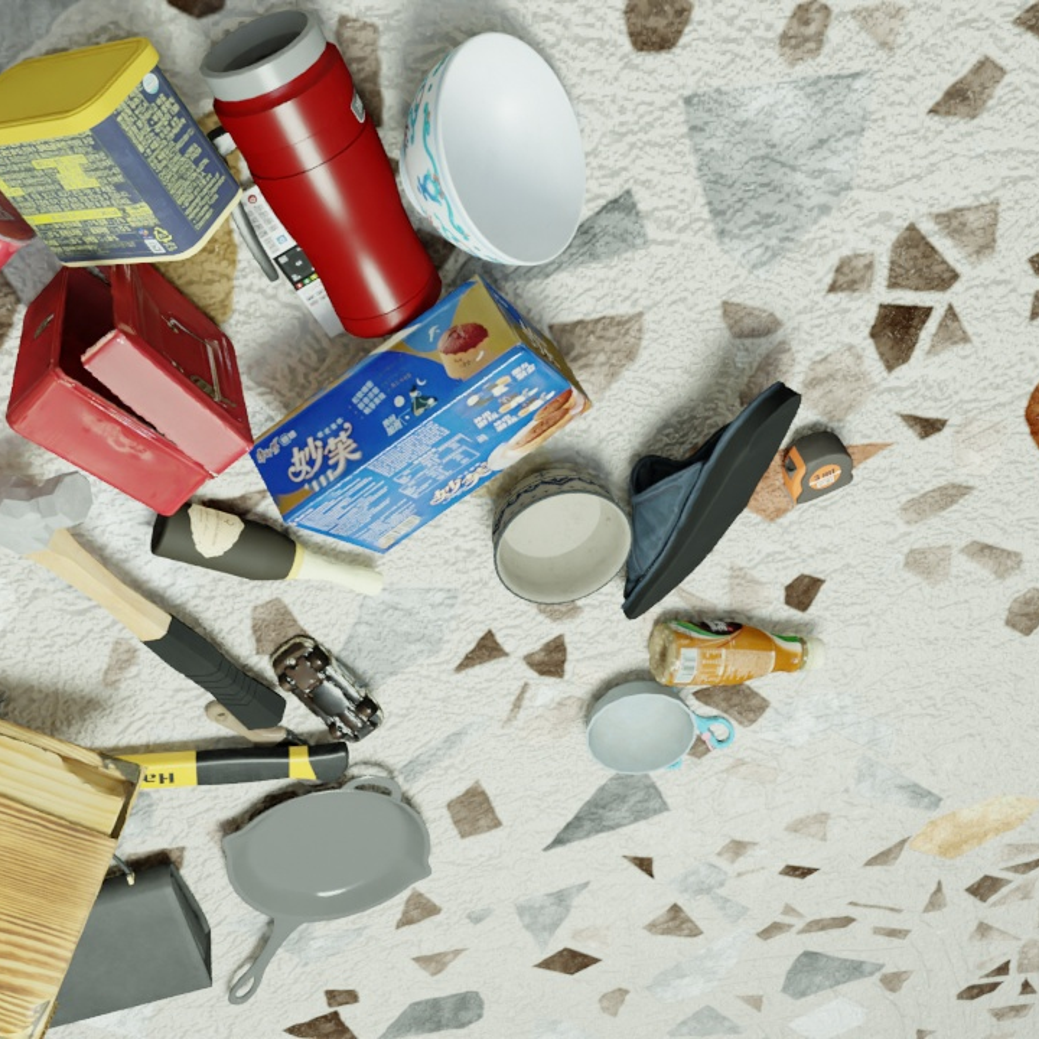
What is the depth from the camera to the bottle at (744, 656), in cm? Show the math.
Edges: (647, 649), (820, 649)
Real size parallel to the image plane ≈ 16.0 cm
Apparent size = 820 - 647 = 173 px
Focal length ≈ 1320 px
Distance = focal length * real size / apparent size = 1320 * 16.0 / 173 = 122.1 cm
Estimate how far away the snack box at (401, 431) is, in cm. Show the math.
Edges: (289, 525), (542, 333)
Real size parallel to the image plane ≈ 22.7 cm
Apparent size = sqrt((542 - 289)^2 + (525 - 333)^2) = 318 px
Distance = focal length * real size / apparent size = 1320 * 22.7 / 318 = 94.2 cm
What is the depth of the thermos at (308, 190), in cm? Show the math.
Edges: (248, 22), (397, 331)
Real size parallel to the image plane ≈ 22.0 cm
Apparent size = sqrt((397 - 248)^2 + (331 - 22)^2) = 343 px
Distance = focal length * real size / apparent size = 1320 * 22.0 / 343 = 84.7 cm
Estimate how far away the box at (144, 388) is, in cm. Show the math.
Edges: (150, 265), (152, 510)
Real size parallel to the image plane ≈ 15.9 cm
Apparent size = sqrt((152 - 150)^2 + (510 - 265)^2) = 245 px
Distance = focal length * real size / apparent size = 1320 * 15.9 / 245 = 85.7 cm
